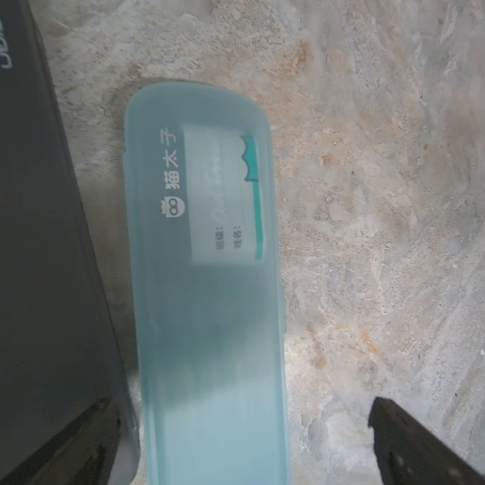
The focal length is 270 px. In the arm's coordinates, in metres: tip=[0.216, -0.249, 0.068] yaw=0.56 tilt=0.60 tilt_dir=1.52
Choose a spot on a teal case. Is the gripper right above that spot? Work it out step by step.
Teal case: pixel (205, 314)
Spot straight below the gripper: (216, 362)
Error right in the image ≈ -0.006 m
Error up in the image ≈ 0.023 m
Image right, in the arm's axes = (cos(yaw), sin(yaw)) = (cos(0.56), sin(0.56)) = (0.847, 0.531)
Image up, in the arm's axes = (-sin(yaw), cos(yaw)) = (-0.531, 0.847)
Move = error right × image right + error up × image up = -0.006 × (0.847, 0.531) + 0.023 × (-0.531, 0.847) = (-0.017, 0.016) m
Goal = tip + move = (0.216, -0.249) + (-0.017, 0.016) = (0.199, -0.233) m
Distance to move = √((-0.017)² + 0.016²) = 0.023 m
Lined up (within 0.02 m)? 0.023 ≥ 0.02, so no
